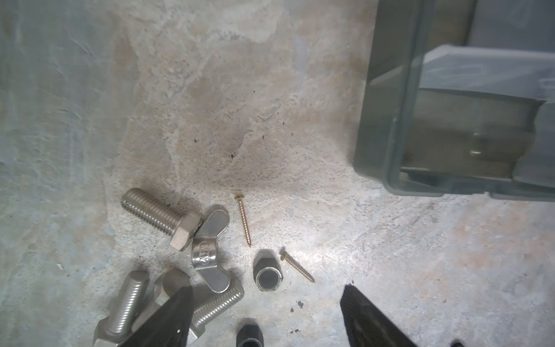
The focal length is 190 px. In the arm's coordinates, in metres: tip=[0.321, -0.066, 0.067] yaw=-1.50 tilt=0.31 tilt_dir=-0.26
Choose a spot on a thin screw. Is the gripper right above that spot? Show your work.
Thin screw: pixel (286, 257)
Where the gripper would land: (257, 239)
Error right in the picture: about 0.022 m
Error up in the picture: about -0.013 m
Picture right, in the arm's axes = (cos(yaw), sin(yaw)) = (cos(-1.50), sin(-1.50)) = (0.071, -0.997)
Picture up, in the arm's axes = (-sin(yaw), cos(yaw)) = (0.997, 0.071)
Move = error right * picture right + error up * picture up = 0.022 * (0.071, -0.997) + (-0.013) * (0.997, 0.071) = (-0.011, -0.023) m
New position = tip + move = (0.321, -0.066) + (-0.011, -0.023) = (0.310, -0.089) m
Length of the move = sqrt((-0.011)^2 + (-0.023)^2) = 0.025 m
Lined up (within 0.02 m)? 0.025 >= 0.02, so no
